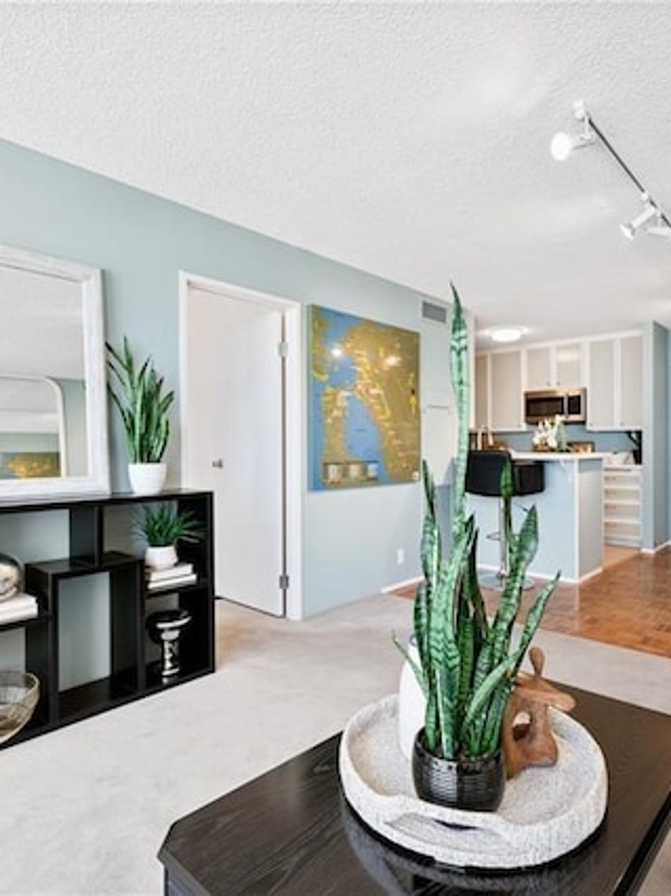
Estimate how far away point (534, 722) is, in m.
1.10
